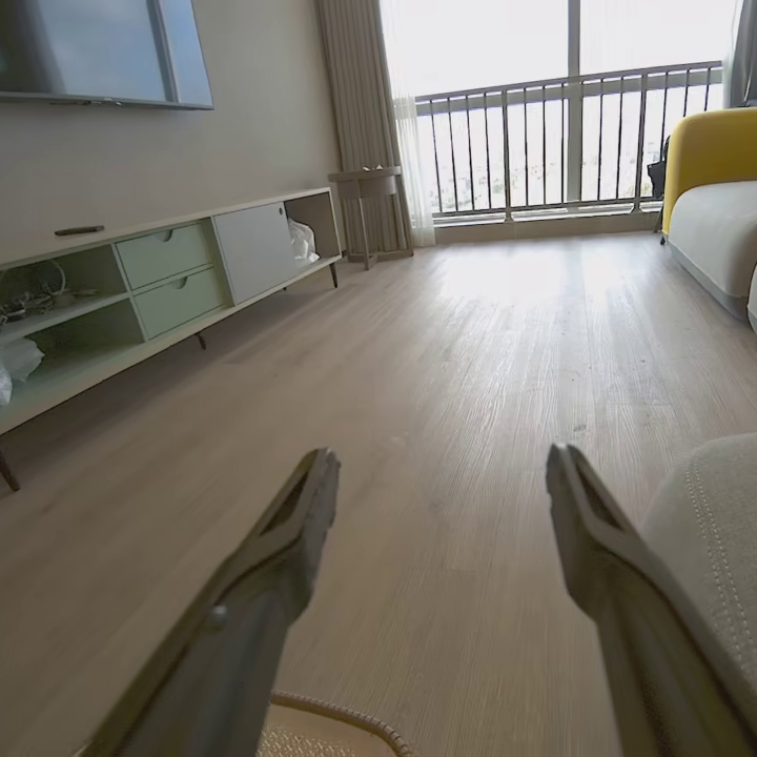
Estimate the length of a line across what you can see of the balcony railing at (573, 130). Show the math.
True size ≈ 71.0 cm
Endpoints: (567, 77), (582, 206)
Apparent size = √((582 - 567)² + (206 - 77)²) = 130 px
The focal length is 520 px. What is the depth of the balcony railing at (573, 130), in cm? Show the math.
Depth = focal length · true size / apparent size = 520 · 71.0 / 130 = 284.0 cm
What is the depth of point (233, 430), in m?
1.292
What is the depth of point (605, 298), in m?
1.888
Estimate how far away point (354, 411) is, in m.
1.309
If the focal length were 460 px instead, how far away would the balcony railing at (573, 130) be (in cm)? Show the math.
Depth = focal length · true size / apparent size = 460 · 71.0 / 130 = 251.2 cm
